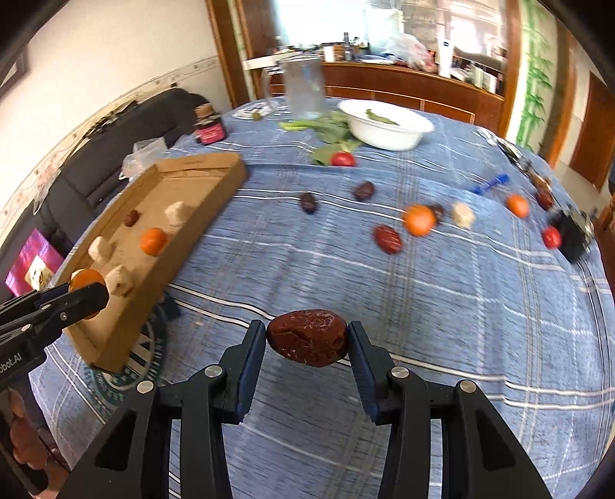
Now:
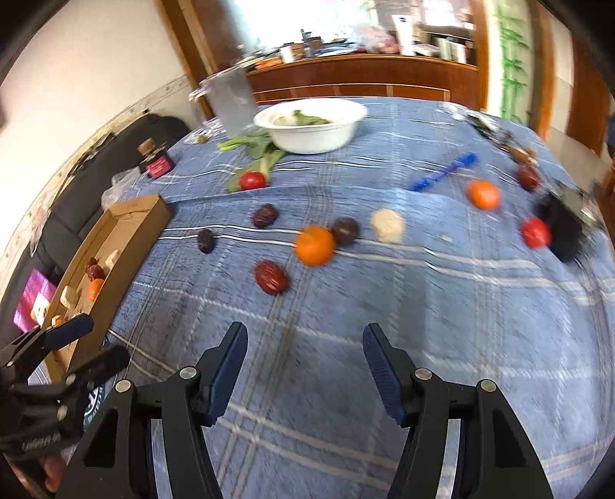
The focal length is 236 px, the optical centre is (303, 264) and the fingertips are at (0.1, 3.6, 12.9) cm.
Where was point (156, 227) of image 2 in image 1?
[233, 185]
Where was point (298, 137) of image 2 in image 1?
[380, 132]
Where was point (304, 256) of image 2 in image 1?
[413, 226]
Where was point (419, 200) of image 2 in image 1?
[480, 201]
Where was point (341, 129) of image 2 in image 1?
[416, 135]
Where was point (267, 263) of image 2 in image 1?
[385, 227]
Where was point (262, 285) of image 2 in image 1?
[383, 245]
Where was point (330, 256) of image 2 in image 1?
[431, 229]
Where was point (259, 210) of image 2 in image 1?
[363, 185]
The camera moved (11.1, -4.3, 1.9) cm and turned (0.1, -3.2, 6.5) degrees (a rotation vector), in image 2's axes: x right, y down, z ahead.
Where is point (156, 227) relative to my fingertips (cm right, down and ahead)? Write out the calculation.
In image 1: (233, 185)
Lens distortion: too large to triangulate
Depth ≈ 26.9 cm
Right of the camera ≈ -19.8 cm
Down from the camera ≈ -4.9 cm
From the fingertips = (right, down, depth) - fingertips = (-19.8, -4.9, 26.9) - (0.1, 3.6, 12.9) = (-19.9, -8.5, 14.0) cm
Between the fingers? no
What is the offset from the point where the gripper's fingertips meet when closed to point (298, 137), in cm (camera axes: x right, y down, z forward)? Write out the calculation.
In image 1: (380, 132)
Lens distortion: too large to triangulate
Depth ≈ 25.9 cm
Right of the camera ≈ -0.7 cm
Down from the camera ≈ -15.6 cm
From the fingertips = (right, down, depth) - fingertips = (-0.7, -15.6, 25.9) - (0.1, 3.6, 12.9) = (-0.8, -19.2, 13.0) cm
Between the fingers? no
